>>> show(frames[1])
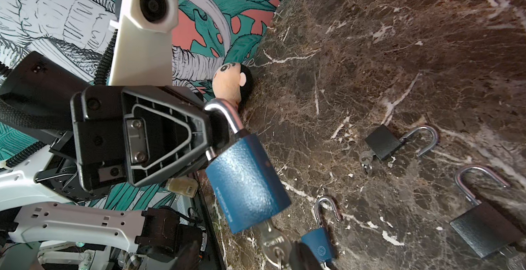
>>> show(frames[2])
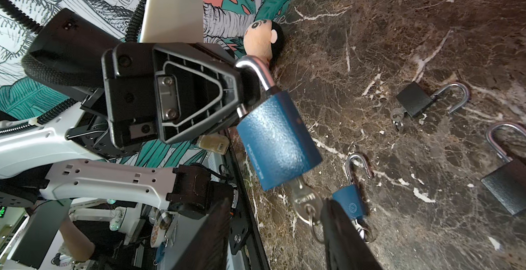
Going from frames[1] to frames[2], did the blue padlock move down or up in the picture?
up
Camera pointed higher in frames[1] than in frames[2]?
yes
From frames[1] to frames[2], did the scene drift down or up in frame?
up
